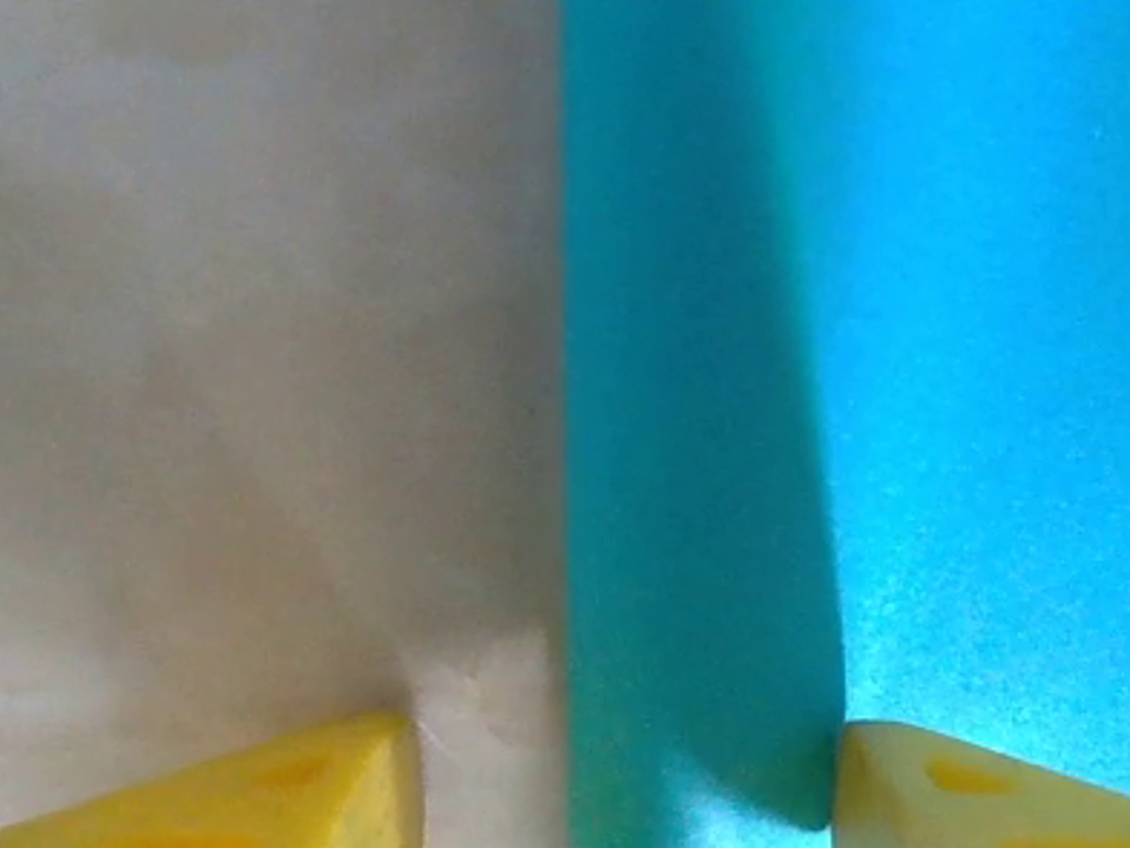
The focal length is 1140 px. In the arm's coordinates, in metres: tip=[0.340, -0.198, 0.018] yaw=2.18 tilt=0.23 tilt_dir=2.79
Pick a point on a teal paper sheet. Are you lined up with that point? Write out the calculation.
Teal paper sheet: pixel (1062, 35)
Where the gripper would land: (618, 735)
Error right in the image ≈ 0.033 m
Error up in the image ≈ 0.058 m
Image right, in the arm's axes = (cos(yaw), sin(yaw)) = (cos(2.18), sin(2.18)) = (-0.572, 0.820)
Image up, in the arm's axes = (-sin(yaw), cos(yaw)) = (-0.820, -0.572)
Move = error right × image right + error up × image up = 0.033 × (-0.572, 0.820) + 0.058 × (-0.820, -0.572) = (-0.066, -0.006) m
New position = tip + move = (0.340, -0.198) + (-0.066, -0.006) = (0.274, -0.204) m
Distance to move = √((-0.066)² + (-0.006)²) = 0.066 m
Lined up (within 0.02 m)? 0.066 ≥ 0.02, so no
